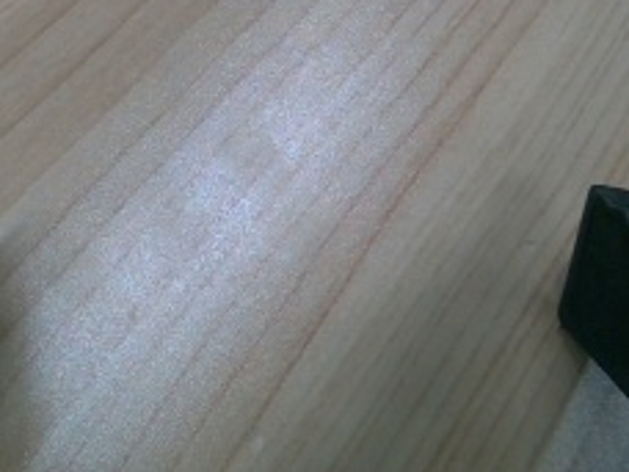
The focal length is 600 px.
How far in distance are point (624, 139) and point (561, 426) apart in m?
0.055

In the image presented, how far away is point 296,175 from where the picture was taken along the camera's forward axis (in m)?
0.107

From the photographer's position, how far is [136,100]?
0.355 ft

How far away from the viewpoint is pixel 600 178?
4.55 inches

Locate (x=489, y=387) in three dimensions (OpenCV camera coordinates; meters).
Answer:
(0.027, 0.024, 0.099)

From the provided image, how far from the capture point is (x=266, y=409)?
93 mm

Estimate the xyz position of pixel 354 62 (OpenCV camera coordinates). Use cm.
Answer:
(0.7, -3.4, 11.8)

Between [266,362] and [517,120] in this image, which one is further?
[517,120]

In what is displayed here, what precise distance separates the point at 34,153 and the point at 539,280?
0.090 m

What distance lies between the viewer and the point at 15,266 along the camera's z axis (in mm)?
94

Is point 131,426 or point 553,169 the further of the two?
point 553,169

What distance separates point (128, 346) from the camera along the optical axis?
0.093 m

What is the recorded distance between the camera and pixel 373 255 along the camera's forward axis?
10.4 cm

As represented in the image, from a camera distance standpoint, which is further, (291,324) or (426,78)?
(426,78)

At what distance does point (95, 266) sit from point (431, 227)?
5.8 cm

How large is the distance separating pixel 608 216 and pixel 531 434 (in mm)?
36

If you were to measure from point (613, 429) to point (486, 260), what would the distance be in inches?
1.23

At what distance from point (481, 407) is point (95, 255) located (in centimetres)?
6.6

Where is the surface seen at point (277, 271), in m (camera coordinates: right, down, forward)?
(-0.006, 0.006, 0.101)

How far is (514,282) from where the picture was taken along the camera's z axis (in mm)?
106

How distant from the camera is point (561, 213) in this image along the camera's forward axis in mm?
112
